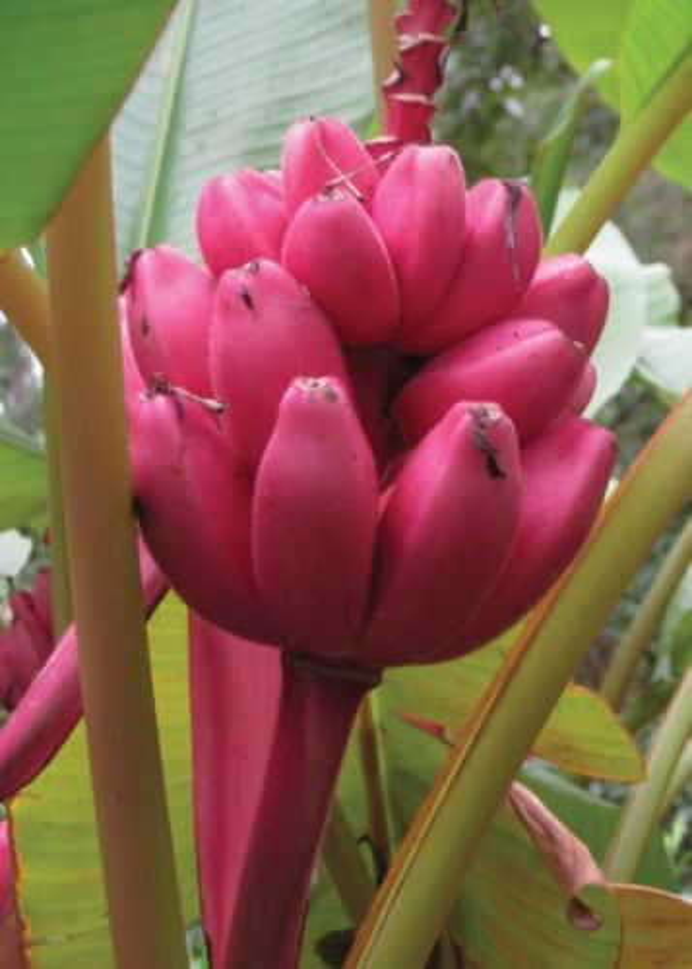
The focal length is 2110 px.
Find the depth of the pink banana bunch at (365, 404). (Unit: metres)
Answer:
0.604 m.
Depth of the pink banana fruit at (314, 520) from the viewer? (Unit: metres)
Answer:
0.543 m.
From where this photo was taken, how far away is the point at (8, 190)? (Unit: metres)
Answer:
0.549 m.
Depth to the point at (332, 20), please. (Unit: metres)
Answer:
0.895 m.
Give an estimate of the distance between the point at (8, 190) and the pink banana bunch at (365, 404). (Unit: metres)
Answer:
0.121 m.
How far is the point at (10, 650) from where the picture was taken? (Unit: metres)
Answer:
0.880 m.
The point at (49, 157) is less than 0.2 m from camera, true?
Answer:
No.
